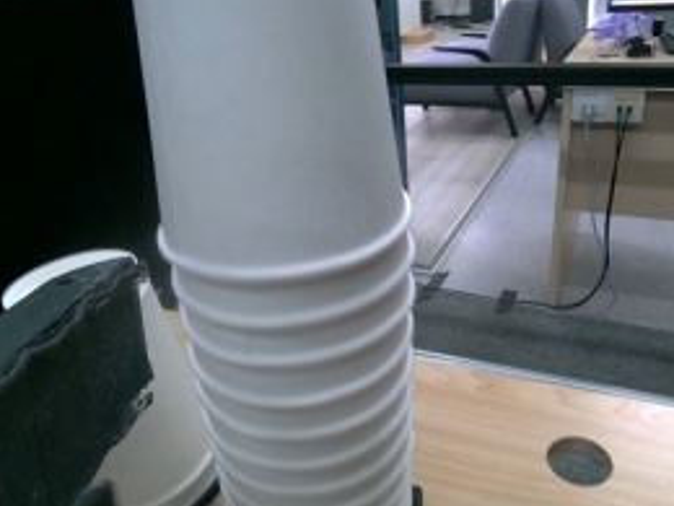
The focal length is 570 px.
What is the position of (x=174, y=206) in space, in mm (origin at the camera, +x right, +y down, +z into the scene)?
(-50, -14, 177)

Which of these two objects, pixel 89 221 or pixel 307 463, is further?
pixel 89 221

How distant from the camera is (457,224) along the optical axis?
7.635 ft

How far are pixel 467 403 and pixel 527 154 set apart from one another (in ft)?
9.003

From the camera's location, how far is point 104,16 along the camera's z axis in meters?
1.348

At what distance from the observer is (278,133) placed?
6.22 inches

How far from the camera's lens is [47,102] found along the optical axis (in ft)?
4.108

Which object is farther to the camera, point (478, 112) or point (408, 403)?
point (478, 112)

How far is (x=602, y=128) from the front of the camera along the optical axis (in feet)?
4.654

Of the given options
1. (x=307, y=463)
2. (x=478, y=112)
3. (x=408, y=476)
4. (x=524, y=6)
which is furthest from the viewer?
(x=478, y=112)

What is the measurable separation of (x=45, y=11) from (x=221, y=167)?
129.7 centimetres

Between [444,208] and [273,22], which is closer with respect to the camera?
[273,22]

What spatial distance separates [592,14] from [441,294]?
299.5 cm

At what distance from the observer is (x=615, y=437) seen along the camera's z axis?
45.4 cm

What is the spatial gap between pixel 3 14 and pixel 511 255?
1.662 m

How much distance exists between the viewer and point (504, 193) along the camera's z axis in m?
2.568

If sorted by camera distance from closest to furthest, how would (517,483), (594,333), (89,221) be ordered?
(517,483)
(89,221)
(594,333)

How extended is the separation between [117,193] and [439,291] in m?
1.038

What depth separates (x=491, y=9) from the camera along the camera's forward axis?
4375mm

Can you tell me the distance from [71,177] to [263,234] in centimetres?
131.0

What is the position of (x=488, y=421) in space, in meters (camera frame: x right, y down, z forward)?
(0.133, 0.148, 0.488)

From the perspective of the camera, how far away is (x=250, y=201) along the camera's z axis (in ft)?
0.538

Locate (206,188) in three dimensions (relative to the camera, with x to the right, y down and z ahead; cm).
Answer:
(-3.8, -1.9, 16.7)
